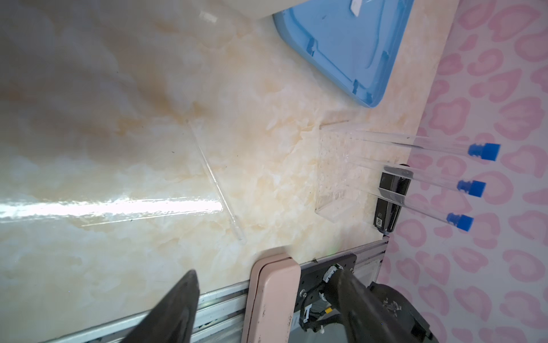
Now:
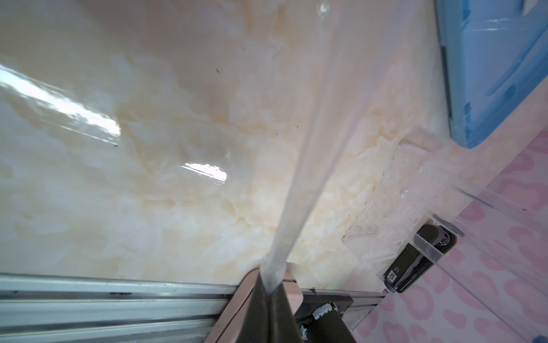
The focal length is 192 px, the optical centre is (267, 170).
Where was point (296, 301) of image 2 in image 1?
[292, 273]
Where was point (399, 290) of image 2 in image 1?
[389, 229]
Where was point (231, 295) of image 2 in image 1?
[247, 289]
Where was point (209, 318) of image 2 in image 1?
[239, 314]
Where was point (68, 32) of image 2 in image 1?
[90, 174]
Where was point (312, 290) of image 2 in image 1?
[314, 260]
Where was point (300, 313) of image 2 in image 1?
[312, 283]
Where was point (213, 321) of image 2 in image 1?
[243, 315]
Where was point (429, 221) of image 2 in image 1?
[386, 166]
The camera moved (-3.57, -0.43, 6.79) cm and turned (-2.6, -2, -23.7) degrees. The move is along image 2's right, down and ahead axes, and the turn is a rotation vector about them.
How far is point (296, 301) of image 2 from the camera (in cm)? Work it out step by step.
Match in image 1: (292, 273)
Lens distortion: small, but non-square pixels can throw off triangulation
Depth by eye ≈ 20.5 cm
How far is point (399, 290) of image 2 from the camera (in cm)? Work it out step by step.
Match in image 1: (389, 229)
Lens distortion: small, but non-square pixels can throw off triangulation
Depth by eye ≈ 40.0 cm
